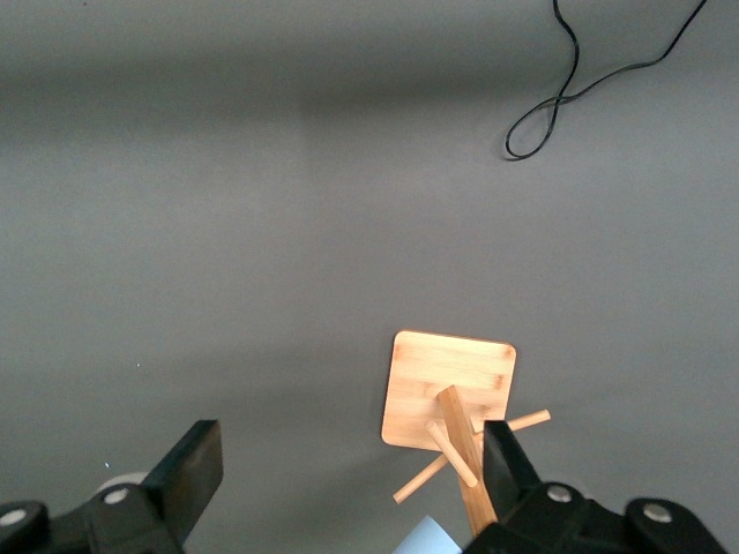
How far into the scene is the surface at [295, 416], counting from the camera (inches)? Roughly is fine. 24 in or so.
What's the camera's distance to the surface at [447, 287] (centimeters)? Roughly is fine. Depth: 59 cm.
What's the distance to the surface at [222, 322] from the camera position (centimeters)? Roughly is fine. 61 cm or so.
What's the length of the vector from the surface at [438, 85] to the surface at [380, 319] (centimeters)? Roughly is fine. Roughly 31 cm in a straight line.
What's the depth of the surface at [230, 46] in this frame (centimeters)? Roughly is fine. 56 cm from the camera.
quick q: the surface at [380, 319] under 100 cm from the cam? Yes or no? Yes.
